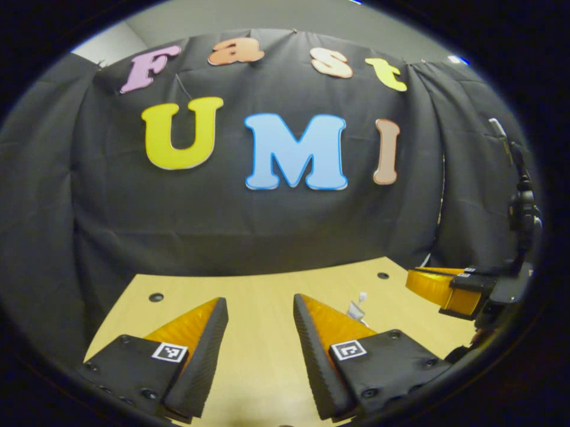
Question: Need the closer of pixel (185,328) and pixel (242,281) to the camera.
Answer: Should be pixel (185,328).

Question: What's the range from the camera to pixel (251,255), in mm?
Answer: 760 mm from the camera.

Question: Say whether pixel (264,188) is located less than 1000 mm from the camera that shot this. (Y/N)
Answer: Y

Question: What distance separates pixel (235,358) from the camera, in mm?
Answer: That's 349 mm.

Question: Find the depth of pixel (154,288). Report lengths in mm.
Answer: Pixel (154,288) sits about 592 mm away.

Question: Tell me the distance between pixel (242,281) and pixel (154,288). Report lengths in mm.
Answer: Estimated: 390 mm.

